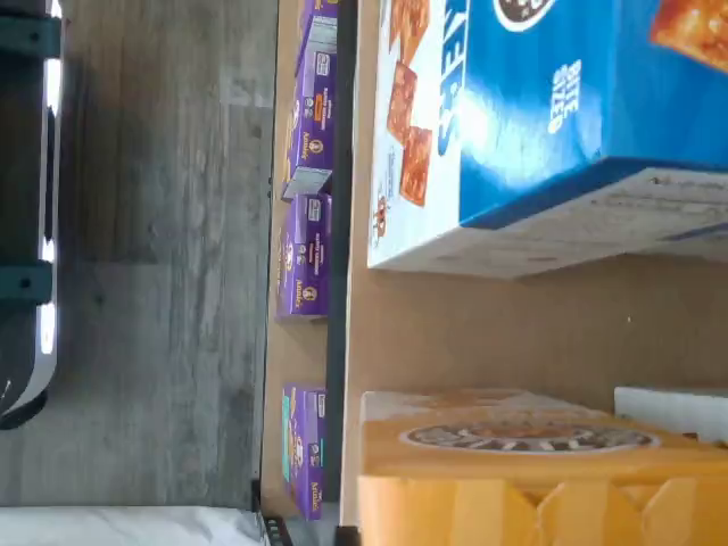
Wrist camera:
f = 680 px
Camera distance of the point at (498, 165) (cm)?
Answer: Close to 17.3 centimeters.
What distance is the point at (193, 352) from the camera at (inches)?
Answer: 39.7 inches.
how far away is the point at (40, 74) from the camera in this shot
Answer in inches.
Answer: It's about 27.0 inches away.
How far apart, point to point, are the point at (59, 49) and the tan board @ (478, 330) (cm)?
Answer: Somewhere around 55.1 centimeters.
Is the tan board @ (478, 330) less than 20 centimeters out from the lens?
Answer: No
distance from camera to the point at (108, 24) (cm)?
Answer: That's 102.4 centimeters.
